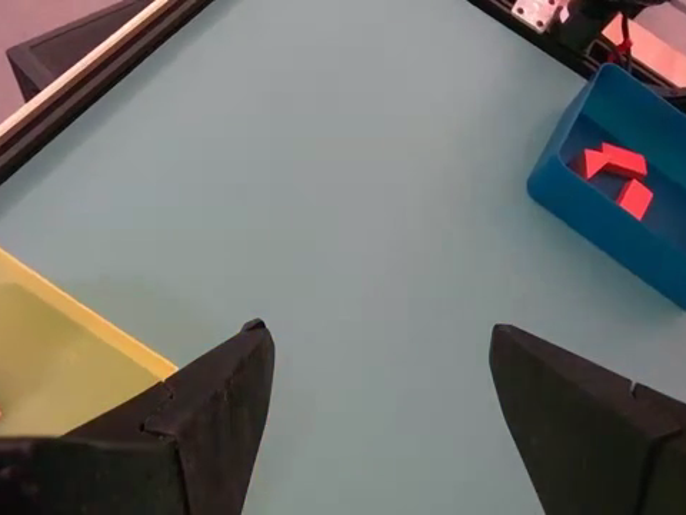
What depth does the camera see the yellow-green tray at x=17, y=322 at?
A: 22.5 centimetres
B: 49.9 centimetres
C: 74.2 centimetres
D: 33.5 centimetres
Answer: D
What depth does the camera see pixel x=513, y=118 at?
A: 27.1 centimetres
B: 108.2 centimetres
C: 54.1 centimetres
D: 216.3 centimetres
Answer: C
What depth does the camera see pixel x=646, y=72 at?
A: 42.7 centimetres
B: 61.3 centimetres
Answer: B
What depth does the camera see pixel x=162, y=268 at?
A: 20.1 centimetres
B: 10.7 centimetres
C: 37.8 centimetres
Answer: C
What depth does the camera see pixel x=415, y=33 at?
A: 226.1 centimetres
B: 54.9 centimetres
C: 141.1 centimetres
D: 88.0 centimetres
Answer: B
